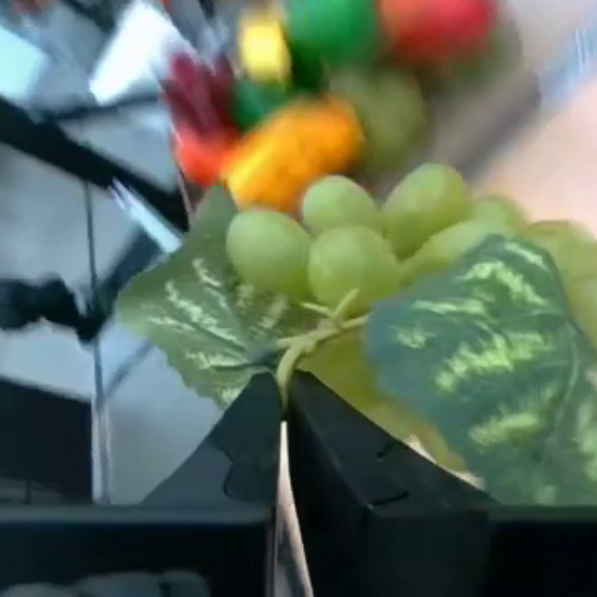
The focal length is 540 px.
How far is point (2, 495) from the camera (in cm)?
206.5
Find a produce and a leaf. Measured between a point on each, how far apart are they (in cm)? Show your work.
Produce: at (269, 241), depth ~ 13.4 cm
Leaf: at (211, 320), depth ~ 13.1 cm
Gap across the image ~ 2.4 cm
Depth gap = 13.4 - 13.1 = 0.3 cm
Total distance = sqrt(gap across the image**2 + depth gap**2) = sqrt(2.4**2 + 0.3**2) = 2.4 cm
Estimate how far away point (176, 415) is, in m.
2.077
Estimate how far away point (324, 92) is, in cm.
40.7
